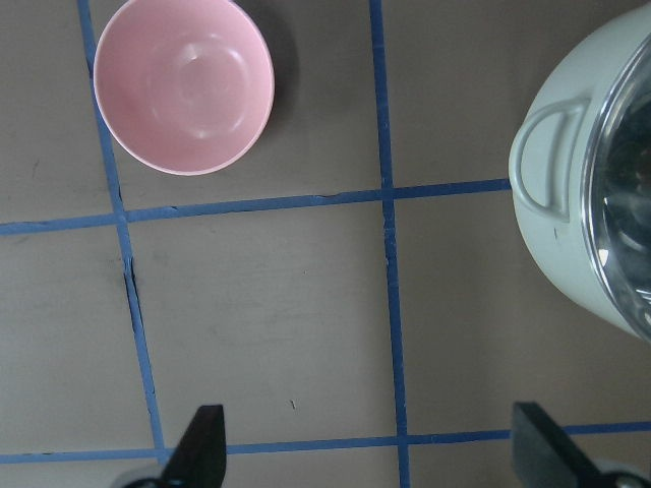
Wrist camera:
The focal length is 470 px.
[request] What's the camera's distance to the point at (305, 347)?
[reply] ~44.1 centimetres
[request] So how far away from us is the point at (577, 263) in this picture?
[reply] ~29.7 centimetres
[request] How far does the point at (577, 263) sit from the point at (127, 354)?
[reply] ~39.4 centimetres
[request] the depth at the point at (37, 440)?
[reply] ~47.6 centimetres
[request] Which is nearer in depth, the point at (127, 354) or the point at (588, 112)?
[reply] The point at (588, 112)
[request] Quick one: depth of the point at (216, 117)?
[reply] ~39.6 centimetres
